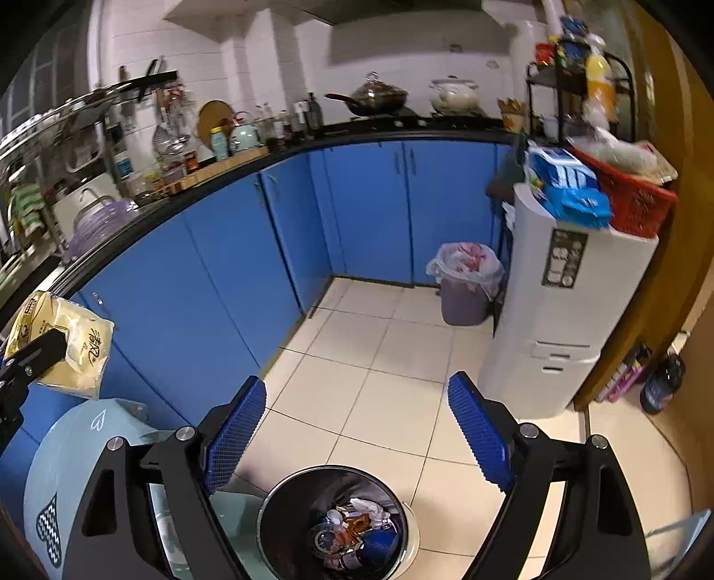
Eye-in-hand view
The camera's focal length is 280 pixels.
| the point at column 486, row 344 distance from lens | 106.3 cm |
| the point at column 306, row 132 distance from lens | 134.3 cm |
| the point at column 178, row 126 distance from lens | 89.9 cm |
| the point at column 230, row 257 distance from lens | 84.1 cm |
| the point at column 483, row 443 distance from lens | 7.9 cm |
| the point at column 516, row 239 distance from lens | 53.4 cm |
